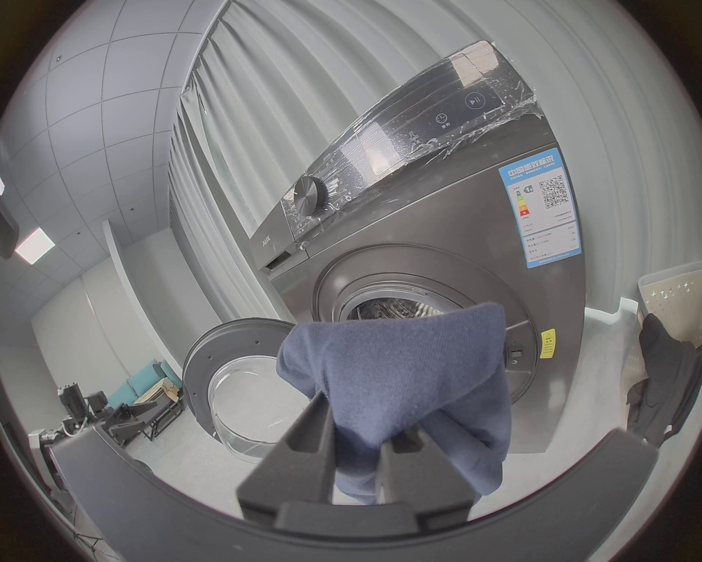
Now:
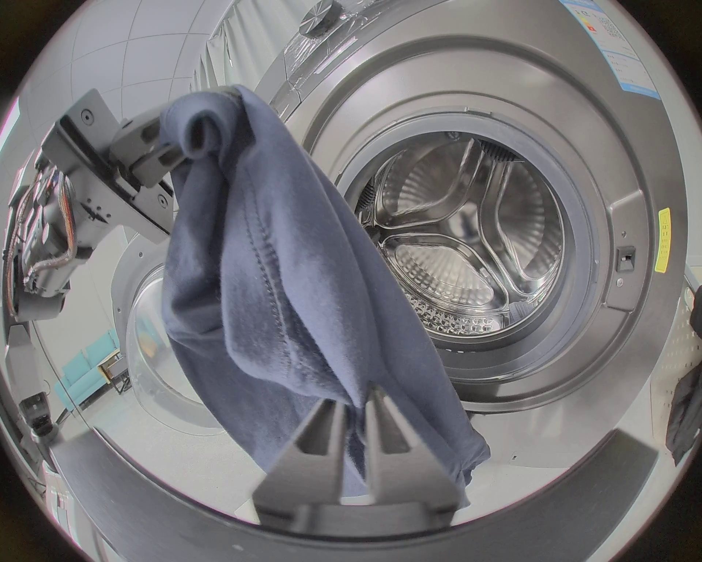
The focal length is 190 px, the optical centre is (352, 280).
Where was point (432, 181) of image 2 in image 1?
hidden
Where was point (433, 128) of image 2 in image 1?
[395, 295]
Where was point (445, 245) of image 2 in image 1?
hidden
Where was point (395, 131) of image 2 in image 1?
[374, 292]
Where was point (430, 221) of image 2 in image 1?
hidden
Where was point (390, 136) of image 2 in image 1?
[372, 294]
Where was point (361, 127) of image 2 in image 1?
[353, 281]
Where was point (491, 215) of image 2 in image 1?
hidden
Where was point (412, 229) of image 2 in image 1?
hidden
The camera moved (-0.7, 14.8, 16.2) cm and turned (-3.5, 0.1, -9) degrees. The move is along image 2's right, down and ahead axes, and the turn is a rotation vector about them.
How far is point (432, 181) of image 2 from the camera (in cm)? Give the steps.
In image 1: hidden, so can't triangulate
Depth by eye ≈ 39.6 cm
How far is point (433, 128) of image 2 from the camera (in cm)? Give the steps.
In image 1: (395, 295)
Lens distortion: too large to triangulate
Depth by eye ≈ 13.0 cm
